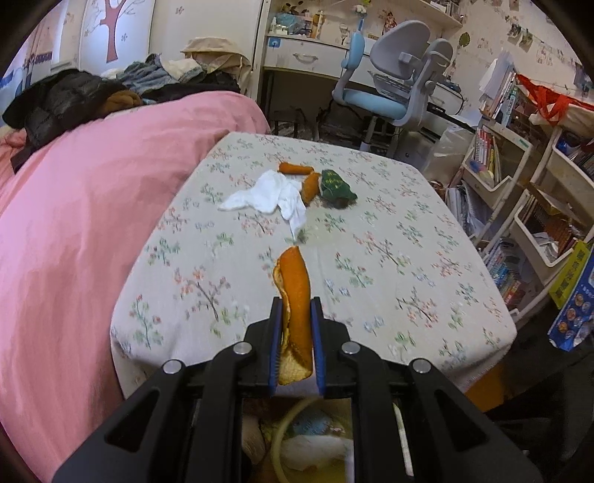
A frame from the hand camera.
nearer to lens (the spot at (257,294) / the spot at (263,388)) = spot at (263,388)
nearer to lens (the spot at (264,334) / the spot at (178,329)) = spot at (264,334)
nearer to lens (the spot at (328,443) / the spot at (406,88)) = spot at (328,443)
